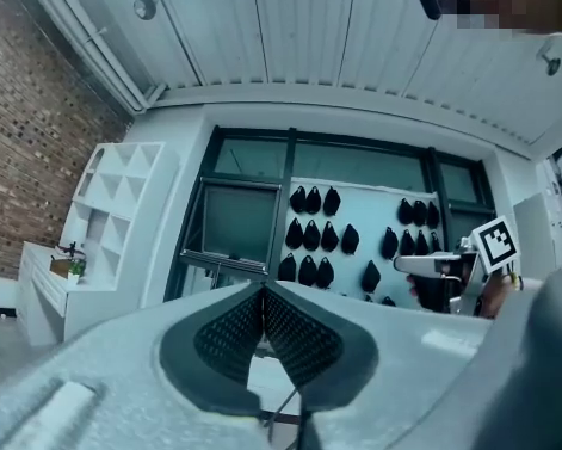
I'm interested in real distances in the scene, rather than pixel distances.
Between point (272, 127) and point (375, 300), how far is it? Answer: Approximately 7 feet.
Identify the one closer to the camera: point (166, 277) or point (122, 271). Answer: Point (122, 271).
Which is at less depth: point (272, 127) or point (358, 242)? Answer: Point (358, 242).
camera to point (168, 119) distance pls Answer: Approximately 5 feet.
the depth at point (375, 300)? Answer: Approximately 5 feet.
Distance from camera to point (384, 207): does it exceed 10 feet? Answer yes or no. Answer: No.
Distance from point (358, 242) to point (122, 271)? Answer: Approximately 6 feet.
